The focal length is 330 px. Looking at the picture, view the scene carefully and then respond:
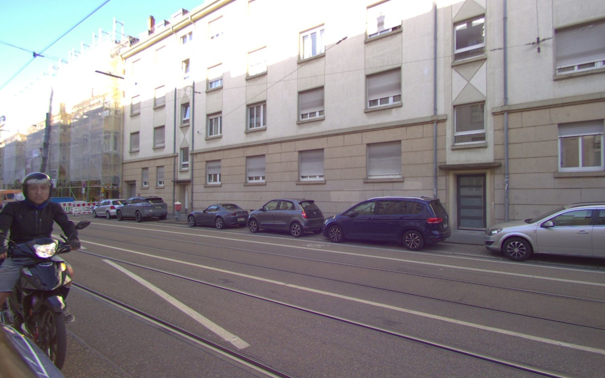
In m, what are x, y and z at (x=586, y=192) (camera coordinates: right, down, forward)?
(9.22, 0.12, 10.94)

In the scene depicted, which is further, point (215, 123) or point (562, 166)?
point (215, 123)

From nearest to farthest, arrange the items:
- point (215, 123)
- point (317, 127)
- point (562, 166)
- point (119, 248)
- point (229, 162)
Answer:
1. point (119, 248)
2. point (562, 166)
3. point (317, 127)
4. point (229, 162)
5. point (215, 123)

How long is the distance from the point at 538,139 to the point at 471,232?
3.92 metres

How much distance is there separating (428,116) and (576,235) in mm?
7238

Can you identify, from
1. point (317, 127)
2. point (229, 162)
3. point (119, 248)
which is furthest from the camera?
point (229, 162)

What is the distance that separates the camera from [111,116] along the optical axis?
31.0 metres

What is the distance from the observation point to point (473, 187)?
13406 millimetres

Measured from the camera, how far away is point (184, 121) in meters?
25.8

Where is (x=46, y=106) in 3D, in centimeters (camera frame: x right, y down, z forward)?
(-3109, -974, 3973)

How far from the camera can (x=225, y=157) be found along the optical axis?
71.9 ft

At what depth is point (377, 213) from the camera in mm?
11159

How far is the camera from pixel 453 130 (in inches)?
529

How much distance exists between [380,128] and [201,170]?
13594 mm

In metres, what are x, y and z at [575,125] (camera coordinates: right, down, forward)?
(9.17, -2.07, 11.31)

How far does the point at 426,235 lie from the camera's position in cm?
1007

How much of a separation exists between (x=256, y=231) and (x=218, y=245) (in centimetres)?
421

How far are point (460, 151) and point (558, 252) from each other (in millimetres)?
5809

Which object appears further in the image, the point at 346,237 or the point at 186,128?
the point at 186,128

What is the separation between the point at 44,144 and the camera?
37.6 meters

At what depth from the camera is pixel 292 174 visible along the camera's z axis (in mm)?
18371

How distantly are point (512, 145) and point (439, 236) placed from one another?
5.03 m

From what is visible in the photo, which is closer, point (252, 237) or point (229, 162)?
point (252, 237)
